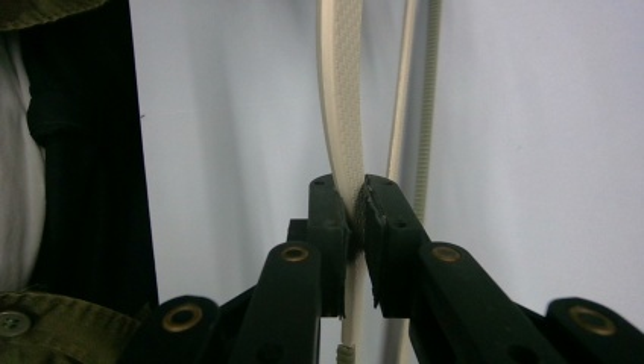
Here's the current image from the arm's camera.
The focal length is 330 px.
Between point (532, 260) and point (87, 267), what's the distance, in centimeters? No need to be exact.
Looks like 27 centimeters.
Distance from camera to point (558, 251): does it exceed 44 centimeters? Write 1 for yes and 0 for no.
0
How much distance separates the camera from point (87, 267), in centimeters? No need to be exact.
Around 21 centimeters.
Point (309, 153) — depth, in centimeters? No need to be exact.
Looks like 18 centimeters.
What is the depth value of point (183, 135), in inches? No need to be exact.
7 inches or so.
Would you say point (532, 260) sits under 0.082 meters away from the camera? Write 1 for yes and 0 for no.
0
